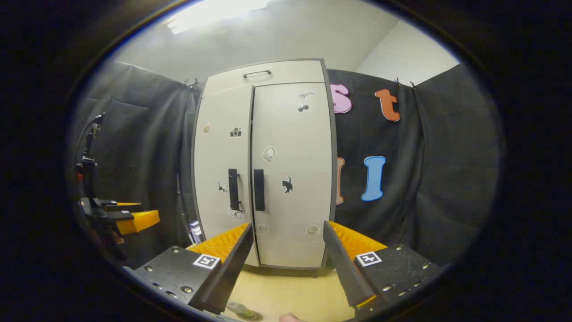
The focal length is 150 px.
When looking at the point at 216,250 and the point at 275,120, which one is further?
the point at 275,120

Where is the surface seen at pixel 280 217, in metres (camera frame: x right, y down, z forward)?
(-0.021, 0.204, 0.459)

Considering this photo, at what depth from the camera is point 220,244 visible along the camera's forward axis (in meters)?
0.09

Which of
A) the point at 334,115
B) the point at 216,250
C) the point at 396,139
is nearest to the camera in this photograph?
the point at 216,250

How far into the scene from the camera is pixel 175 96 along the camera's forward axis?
26.48 inches

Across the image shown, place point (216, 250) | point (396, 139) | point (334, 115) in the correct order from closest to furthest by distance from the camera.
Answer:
point (216, 250) → point (334, 115) → point (396, 139)

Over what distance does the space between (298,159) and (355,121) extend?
57.1 cm

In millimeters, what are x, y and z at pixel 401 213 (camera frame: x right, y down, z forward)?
(852, 412, 748)

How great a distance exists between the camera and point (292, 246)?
1.497 feet

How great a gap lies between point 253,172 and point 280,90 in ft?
1.13

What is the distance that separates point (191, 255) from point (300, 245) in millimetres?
491

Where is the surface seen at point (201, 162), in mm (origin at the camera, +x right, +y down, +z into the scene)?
(-324, -10, 479)

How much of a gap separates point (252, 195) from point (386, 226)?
3.266 ft

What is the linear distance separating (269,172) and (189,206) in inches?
30.78

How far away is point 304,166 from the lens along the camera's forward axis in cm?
44.4

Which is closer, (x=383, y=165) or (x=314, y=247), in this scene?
(x=314, y=247)

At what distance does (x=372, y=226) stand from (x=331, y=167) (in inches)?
29.80

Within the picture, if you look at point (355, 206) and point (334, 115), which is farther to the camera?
point (355, 206)

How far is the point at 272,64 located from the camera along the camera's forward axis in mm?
467

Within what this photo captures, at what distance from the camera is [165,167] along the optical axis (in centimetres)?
65.6

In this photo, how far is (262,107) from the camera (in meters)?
0.46

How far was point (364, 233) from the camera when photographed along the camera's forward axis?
0.80 metres

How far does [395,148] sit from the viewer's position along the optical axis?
0.74m
